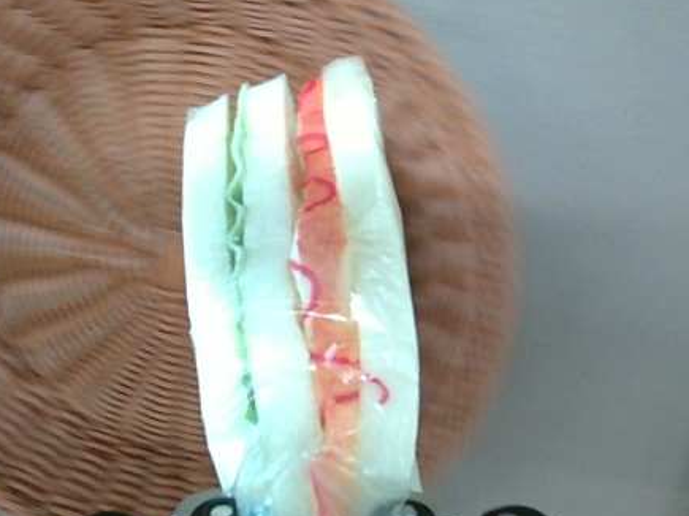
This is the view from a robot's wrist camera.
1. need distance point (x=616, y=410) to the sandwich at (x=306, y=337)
0.263 meters.
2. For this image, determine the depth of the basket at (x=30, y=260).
0.312 meters.
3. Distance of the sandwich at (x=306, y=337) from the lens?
0.116 meters.
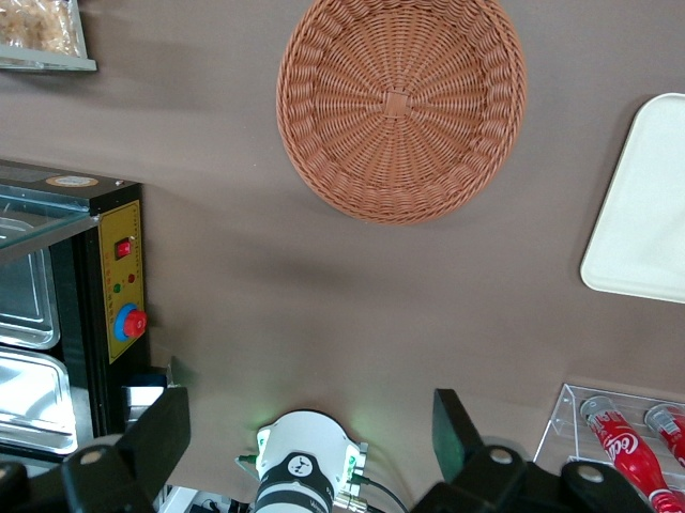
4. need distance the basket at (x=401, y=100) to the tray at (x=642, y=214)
0.360 meters.
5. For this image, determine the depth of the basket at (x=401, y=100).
0.529 meters.
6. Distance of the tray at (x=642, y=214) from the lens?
0.557 meters.
